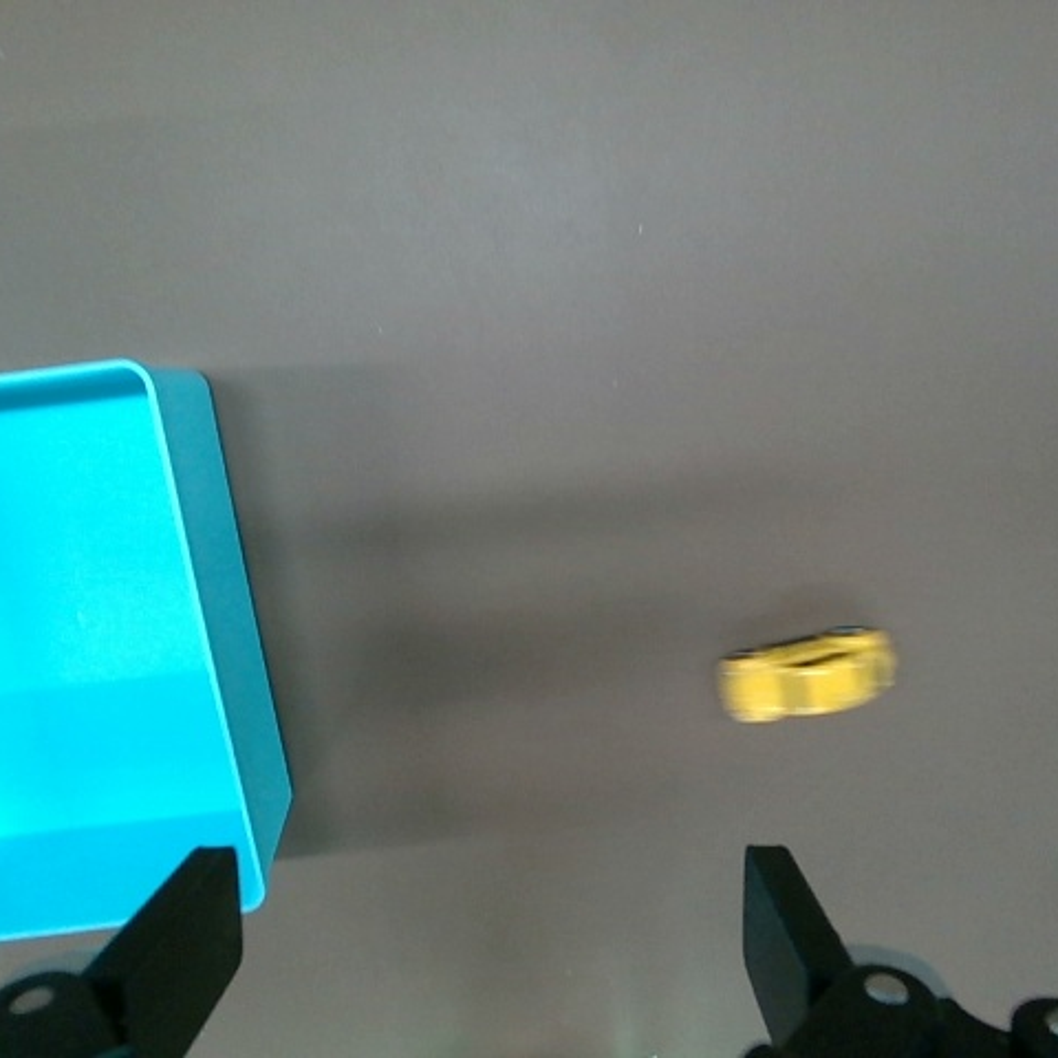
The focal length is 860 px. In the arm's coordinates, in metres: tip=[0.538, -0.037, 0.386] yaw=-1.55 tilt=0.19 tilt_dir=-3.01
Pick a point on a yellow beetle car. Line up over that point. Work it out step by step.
Yellow beetle car: pixel (834, 671)
Going straight down, the gripper lands at: (518, 467)
Gap right in the picture ≈ 0.199 m
Gap up in the picture ≈ -0.131 m
Picture right, in the arm's axes = (cos(yaw), sin(yaw)) = (cos(-1.55), sin(-1.55)) = (0.021, -1.000)
Picture up, in the arm's axes = (-sin(yaw), cos(yaw)) = (1.000, 0.021)
Move = gap right × picture right + gap up × picture up = 0.199 × (0.021, -1.000) + (-0.131) × (1.000, 0.021) = (-0.127, -0.202) m
Goal = tip + move = (0.538, -0.037) + (-0.127, -0.202) = (0.411, -0.239) m
Length of the move = √((-0.127)² + (-0.202)²) = 0.239 m
Lined up to begin with (within 0.02 m)? 0.239 ≥ 0.02, so no
